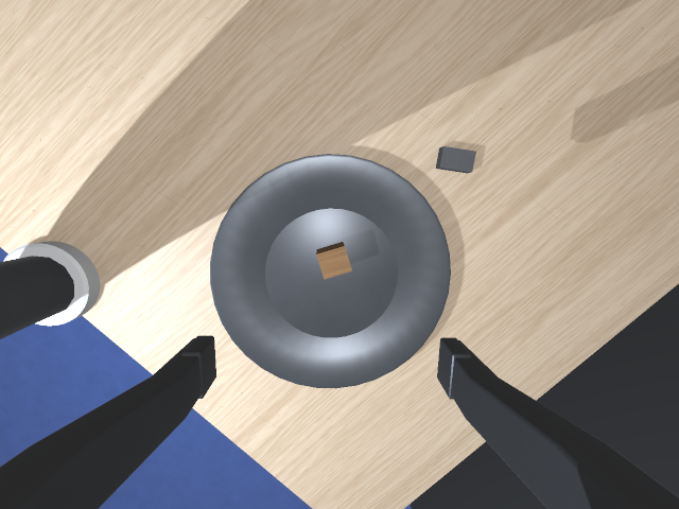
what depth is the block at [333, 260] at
32.1 centimetres

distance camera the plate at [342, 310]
36.6 centimetres

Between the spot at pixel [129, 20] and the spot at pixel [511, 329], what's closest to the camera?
The spot at pixel [129, 20]

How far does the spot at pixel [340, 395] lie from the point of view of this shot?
38.9 centimetres

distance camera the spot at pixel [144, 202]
33.7 centimetres

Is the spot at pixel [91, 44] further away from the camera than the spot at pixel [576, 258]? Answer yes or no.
No

